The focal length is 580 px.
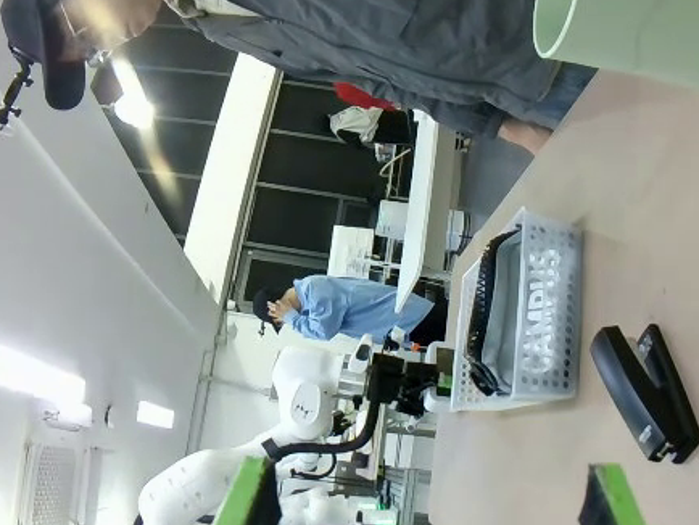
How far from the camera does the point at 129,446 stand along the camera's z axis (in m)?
3.842

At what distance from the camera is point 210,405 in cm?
560.3

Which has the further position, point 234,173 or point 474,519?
point 234,173

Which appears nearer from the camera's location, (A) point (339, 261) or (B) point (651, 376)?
(B) point (651, 376)

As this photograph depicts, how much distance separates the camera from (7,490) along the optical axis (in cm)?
230.9

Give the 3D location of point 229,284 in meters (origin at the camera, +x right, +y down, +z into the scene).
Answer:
(-1.175, 0.205, 5.630)

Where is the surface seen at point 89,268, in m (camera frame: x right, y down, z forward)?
(-1.503, 0.018, 3.151)

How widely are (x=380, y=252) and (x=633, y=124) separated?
521.2cm

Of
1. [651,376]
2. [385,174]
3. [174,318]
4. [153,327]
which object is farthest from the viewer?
[385,174]

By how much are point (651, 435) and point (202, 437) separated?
5706mm

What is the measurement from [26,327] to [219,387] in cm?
325.0

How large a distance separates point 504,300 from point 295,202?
549.2cm

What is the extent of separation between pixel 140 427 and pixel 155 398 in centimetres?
30.3

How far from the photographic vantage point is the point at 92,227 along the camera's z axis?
123.62 inches

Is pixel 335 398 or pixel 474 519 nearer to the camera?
pixel 474 519

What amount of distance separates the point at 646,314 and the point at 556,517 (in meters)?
0.250

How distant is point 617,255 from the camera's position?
1.702 feet

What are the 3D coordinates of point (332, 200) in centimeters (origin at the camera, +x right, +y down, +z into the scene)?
(-17.9, -64.6, 606.0)

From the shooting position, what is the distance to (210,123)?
5314mm

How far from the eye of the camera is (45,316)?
2.717 m

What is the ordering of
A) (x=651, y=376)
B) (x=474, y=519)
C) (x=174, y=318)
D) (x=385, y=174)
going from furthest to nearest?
(x=385, y=174), (x=174, y=318), (x=474, y=519), (x=651, y=376)

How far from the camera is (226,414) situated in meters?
5.607

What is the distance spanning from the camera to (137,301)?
389.8 cm
